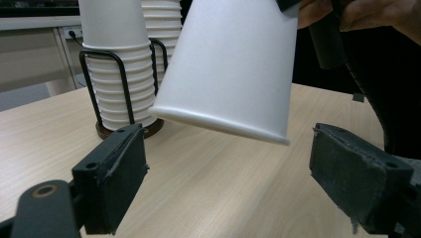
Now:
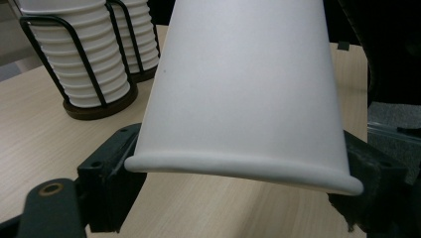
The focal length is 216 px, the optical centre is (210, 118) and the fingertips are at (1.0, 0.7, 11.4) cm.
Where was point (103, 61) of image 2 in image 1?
[140, 92]
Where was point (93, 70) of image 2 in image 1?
[131, 99]
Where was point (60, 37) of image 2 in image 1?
[109, 68]
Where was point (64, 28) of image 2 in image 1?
[115, 61]
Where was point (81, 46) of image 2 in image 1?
[126, 77]
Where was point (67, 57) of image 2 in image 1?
[111, 85]
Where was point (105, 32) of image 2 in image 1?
[146, 67]
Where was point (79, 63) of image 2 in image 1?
[120, 92]
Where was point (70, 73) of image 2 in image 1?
[110, 99]
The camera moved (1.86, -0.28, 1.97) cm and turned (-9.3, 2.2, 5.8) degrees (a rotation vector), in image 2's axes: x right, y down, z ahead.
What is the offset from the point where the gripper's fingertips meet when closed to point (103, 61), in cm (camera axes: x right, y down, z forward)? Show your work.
In image 1: (140, 92)
Lens distortion: small
Without the rotation = (140, 92) rotated by (9.3, -2.2, -5.8) degrees = (124, 63)
Parallax in x = 124 − 103 = 21 px
Pixels from centre = 124 − 210 = -86 px
Depth = (focal length × move right − pixels from centre × move ahead) / parallax = (216 × 1.86 − (-86) × 1.97) / 21 = (401.76 − (-169.42)) / 21 = 571.18 / 21 = 27.2 cm
Right of the camera = (x − centre x) × depth / focal length = (103 − 210) × 27.2 / 216 = -13.5 cm
Down from the camera = (y − centre y) × depth / focal length = (61 − 118) × 27.2 / 216 = -7.2 cm
From the fingertips = (right, down, depth) − fingertips = (-13.5, -7.2, 27.2) − (1.0, 0.7, 11.4) = (-14.5, -7.9, 15.8) cm
If I closed now, would that point be between the fingertips? no
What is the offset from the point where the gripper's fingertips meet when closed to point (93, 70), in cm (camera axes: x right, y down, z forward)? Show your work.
In image 1: (131, 99)
Lens distortion: small
Without the rotation = (131, 99) rotated by (9.3, -2.2, -5.8) degrees = (116, 71)
Parallax in x = 116 − 93 = 23 px
Pixels from centre = 116 − 210 = -94 px
Depth = (focal length × move right − pixels from centre × move ahead) / parallax = (216 × 1.86 − (-94) × 1.97) / 23 = (401.76 − (-185.18)) / 23 = 586.94 / 23 = 25.5 cm
Right of the camera = (x − centre x) × depth / focal length = (93 − 210) × 25.5 / 216 = -13.8 cm
Down from the camera = (y − centre y) × depth / focal length = (70 − 118) × 25.5 / 216 = -5.7 cm
From the fingertips = (right, down, depth) − fingertips = (-13.8, -5.7, 25.5) − (1.0, 0.7, 11.4) = (-14.8, -6.4, 14.1) cm
If I closed now, would that point be between the fingertips? no
